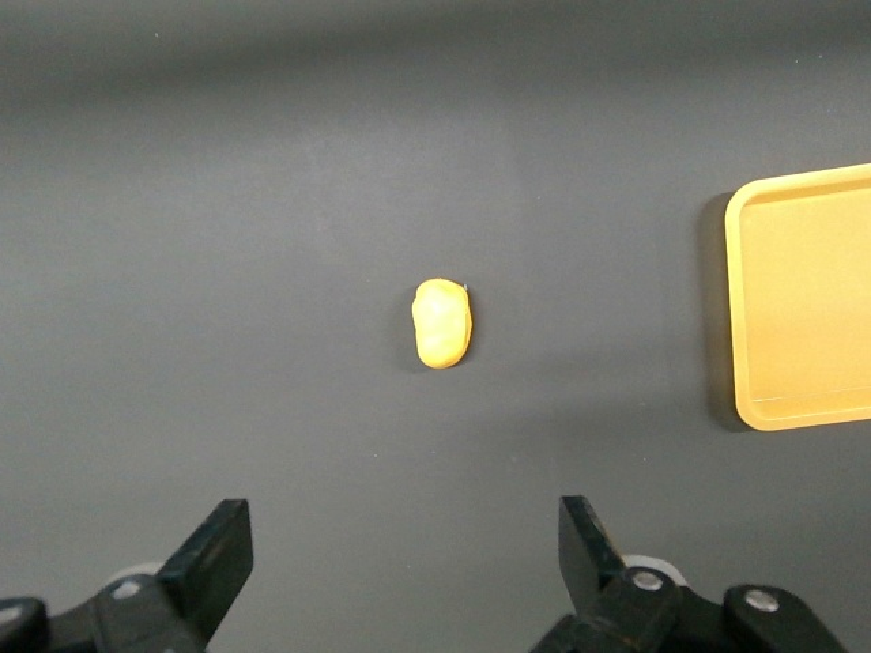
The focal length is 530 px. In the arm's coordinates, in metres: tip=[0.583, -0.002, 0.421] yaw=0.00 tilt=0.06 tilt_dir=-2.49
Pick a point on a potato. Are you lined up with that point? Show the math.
Potato: at (442, 323)
Going straight down, the gripper lands at: (449, 346)
Gap right in the image ≈ -0.006 m
Gap up in the image ≈ 0.024 m
Image right, in the arm's axes = (cos(yaw), sin(yaw)) = (cos(0.00), sin(0.00)) = (1.000, 0.000)
Image up, in the arm's axes = (-sin(yaw), cos(yaw)) = (0.000, 1.000)
Move = gap right × image right + gap up × image up = -0.006 × (1.000, 0.000) + 0.024 × (0.000, 1.000) = (-0.006, 0.024) m
New position = tip + move = (0.583, -0.002) + (-0.006, 0.024) = (0.577, 0.022) m
Distance to move = √((-0.006)² + 0.024²) = 0.025 m
Lined up (within 0.02 m)? 0.025 ≥ 0.02, so no
